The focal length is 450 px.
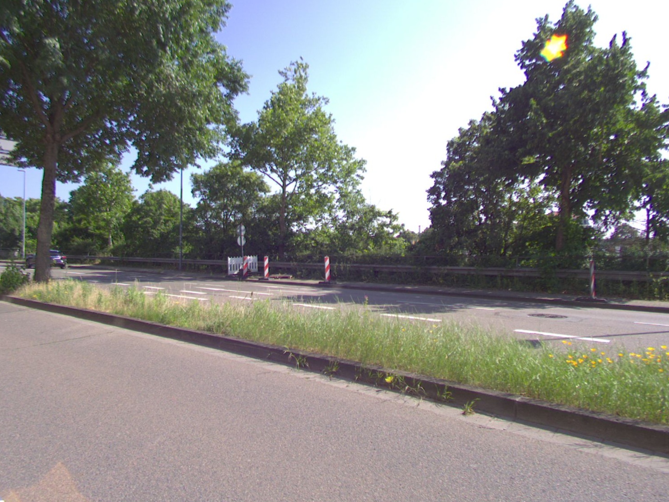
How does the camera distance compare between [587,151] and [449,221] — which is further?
[449,221]

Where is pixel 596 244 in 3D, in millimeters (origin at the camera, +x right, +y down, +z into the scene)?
(11030, -268, 19490)

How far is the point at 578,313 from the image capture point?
11.9 m

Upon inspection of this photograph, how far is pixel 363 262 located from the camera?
882 inches

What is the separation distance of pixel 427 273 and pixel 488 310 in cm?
727

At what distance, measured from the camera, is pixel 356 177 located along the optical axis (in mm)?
29732

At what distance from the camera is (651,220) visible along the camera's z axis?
1557cm

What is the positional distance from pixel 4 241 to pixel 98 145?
45630 millimetres

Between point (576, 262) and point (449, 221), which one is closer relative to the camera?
point (576, 262)

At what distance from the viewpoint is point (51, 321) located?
9058 mm

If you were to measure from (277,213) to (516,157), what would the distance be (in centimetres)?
1628

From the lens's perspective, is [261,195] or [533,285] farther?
[261,195]

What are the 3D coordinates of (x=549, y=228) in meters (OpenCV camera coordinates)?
(8.87, -0.91, 18.96)

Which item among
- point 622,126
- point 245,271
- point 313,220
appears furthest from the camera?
point 313,220

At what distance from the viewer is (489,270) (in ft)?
59.2

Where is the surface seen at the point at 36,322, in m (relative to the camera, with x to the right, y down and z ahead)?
(-6.11, 1.42, 8.92)

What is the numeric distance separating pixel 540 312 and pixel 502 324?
3134mm

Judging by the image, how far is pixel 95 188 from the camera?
42871 mm

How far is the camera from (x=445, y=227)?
21568 millimetres

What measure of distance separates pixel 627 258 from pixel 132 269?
3362cm

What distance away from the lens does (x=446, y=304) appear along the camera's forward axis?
14.1 meters

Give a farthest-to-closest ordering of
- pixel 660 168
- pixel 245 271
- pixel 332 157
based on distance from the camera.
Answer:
pixel 332 157
pixel 245 271
pixel 660 168

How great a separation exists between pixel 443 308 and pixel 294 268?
538 inches
